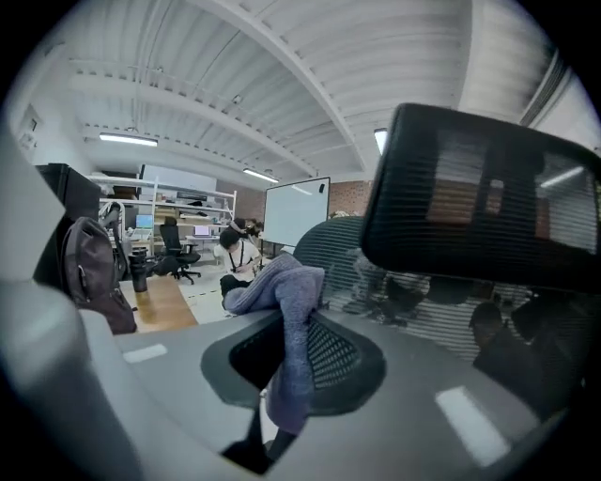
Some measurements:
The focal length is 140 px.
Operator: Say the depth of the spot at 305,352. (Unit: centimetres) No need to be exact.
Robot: 8
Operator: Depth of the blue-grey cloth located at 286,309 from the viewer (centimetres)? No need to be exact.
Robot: 8
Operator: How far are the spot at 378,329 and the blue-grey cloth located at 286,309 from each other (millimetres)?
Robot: 56
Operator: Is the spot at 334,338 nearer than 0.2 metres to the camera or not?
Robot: Yes
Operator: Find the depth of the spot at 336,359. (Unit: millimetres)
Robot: 60
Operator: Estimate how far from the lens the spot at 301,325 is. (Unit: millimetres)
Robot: 82
